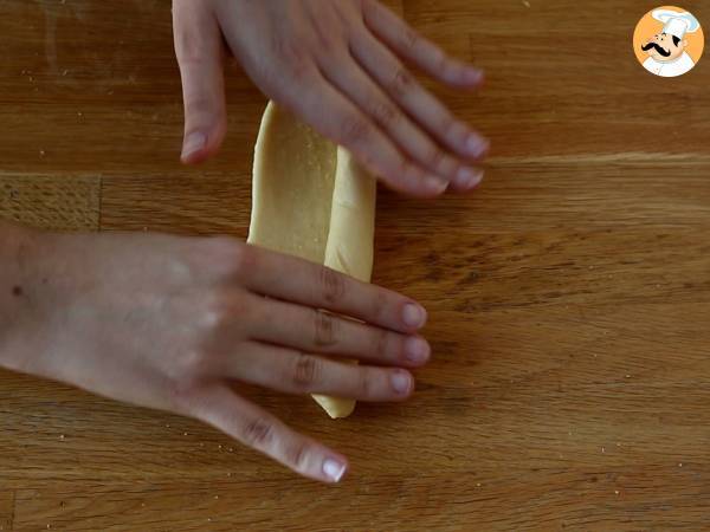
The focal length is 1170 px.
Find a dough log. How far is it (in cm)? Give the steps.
Position in the image: (311, 205)
Edges: (276, 105), (352, 410)
Size in pixels = √((352 - 276)² + (410 - 105)²) = 314 px
Actual size ≈ 14.5 cm
Distance from the camera = focal length · actual size / size in pixels = 1170 · 14.5 / 314 = 54.0 cm
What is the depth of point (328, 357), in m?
0.504
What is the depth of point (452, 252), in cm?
55.1
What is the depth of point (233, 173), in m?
0.558
